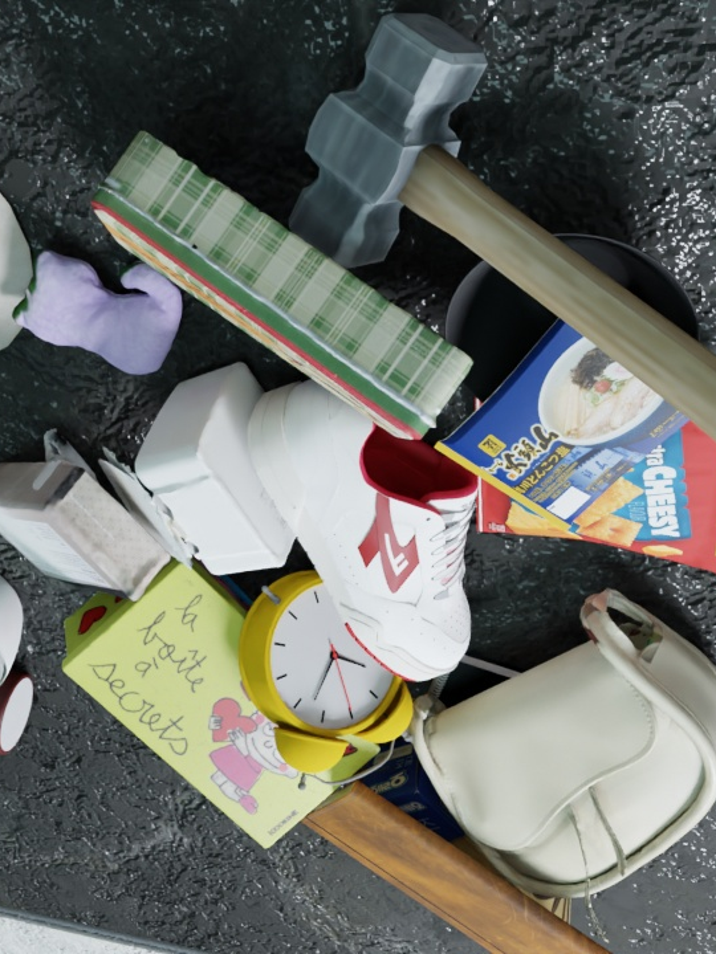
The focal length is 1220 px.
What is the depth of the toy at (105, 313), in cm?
74.9
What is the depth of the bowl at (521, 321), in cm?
63.4
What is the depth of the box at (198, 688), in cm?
89.6
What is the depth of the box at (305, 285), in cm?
63.9
